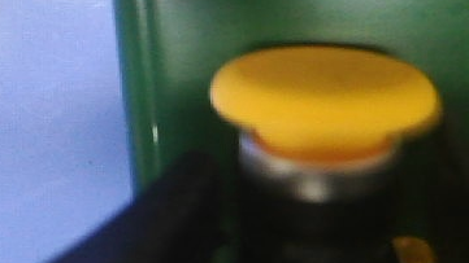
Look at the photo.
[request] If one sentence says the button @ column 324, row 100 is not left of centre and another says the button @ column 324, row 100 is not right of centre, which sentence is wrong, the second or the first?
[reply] The second.
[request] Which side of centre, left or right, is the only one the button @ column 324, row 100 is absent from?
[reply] Left.
